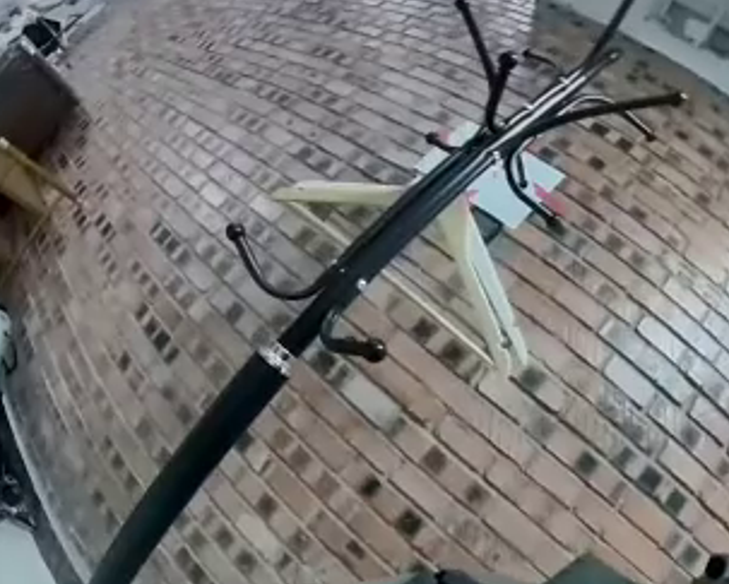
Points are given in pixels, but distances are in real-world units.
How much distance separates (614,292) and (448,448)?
47.5cm

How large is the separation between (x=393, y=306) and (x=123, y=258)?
0.856 meters

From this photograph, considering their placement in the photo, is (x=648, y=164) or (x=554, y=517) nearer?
(x=554, y=517)

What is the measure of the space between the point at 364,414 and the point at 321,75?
1091mm

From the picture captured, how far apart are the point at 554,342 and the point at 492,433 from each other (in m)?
0.221

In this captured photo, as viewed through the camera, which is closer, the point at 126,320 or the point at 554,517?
the point at 554,517

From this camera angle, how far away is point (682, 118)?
0.825 meters

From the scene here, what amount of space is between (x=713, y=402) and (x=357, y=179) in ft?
3.130

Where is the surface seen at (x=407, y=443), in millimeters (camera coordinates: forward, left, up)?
(627, -75, -278)

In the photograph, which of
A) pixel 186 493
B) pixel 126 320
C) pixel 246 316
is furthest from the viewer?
pixel 126 320

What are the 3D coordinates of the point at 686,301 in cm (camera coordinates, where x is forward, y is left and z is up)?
(60.2, -67.3, 2.5)

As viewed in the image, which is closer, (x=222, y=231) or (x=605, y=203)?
(x=605, y=203)

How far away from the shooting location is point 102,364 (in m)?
0.927

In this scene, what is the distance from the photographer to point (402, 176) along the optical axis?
90.8 cm

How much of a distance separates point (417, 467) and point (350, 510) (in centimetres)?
15.6

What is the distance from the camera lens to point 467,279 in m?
0.486

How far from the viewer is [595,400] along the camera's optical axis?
0.568 meters

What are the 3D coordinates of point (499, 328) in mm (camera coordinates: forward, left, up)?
(469, -180, -43)

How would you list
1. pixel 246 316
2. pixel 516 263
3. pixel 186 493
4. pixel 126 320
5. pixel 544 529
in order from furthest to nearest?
pixel 126 320 > pixel 246 316 > pixel 516 263 > pixel 544 529 > pixel 186 493

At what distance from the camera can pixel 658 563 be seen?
39.4cm

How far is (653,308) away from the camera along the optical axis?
2.017ft

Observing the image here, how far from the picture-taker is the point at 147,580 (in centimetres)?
63.7

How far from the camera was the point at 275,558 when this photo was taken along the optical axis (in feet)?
1.944
